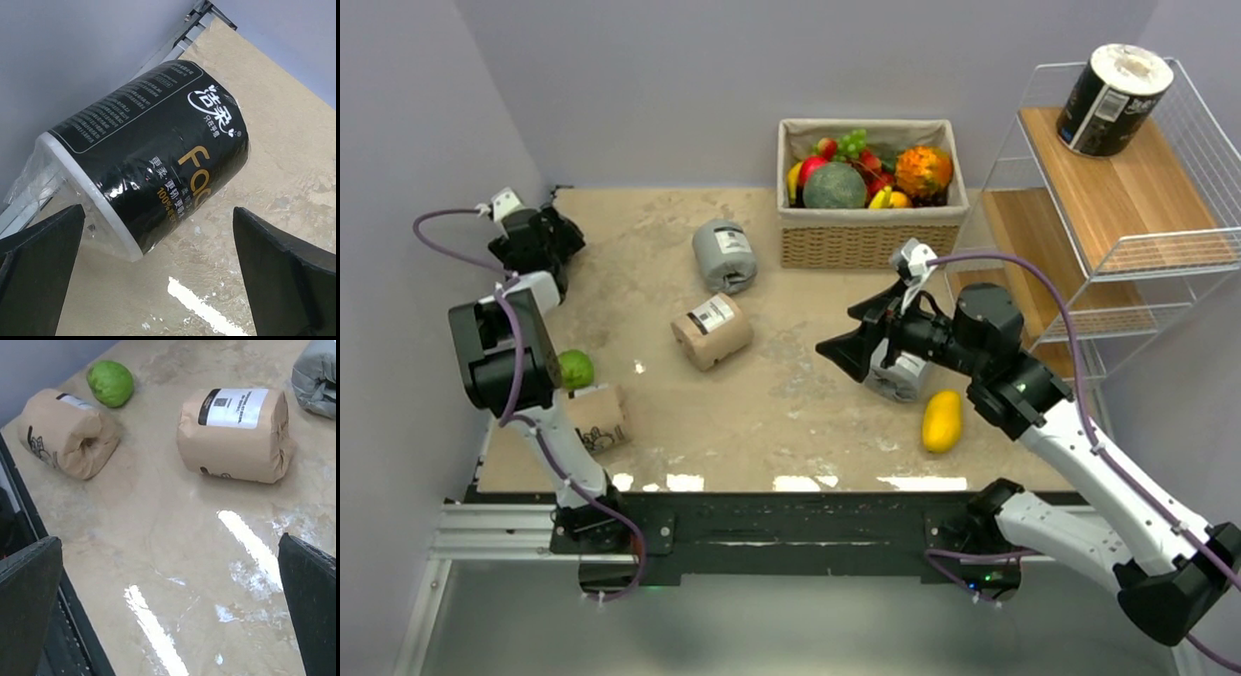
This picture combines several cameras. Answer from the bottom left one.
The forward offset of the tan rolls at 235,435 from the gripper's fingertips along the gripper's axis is 235 millimetres.
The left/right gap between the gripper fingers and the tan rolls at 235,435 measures 71 millimetres to the right.
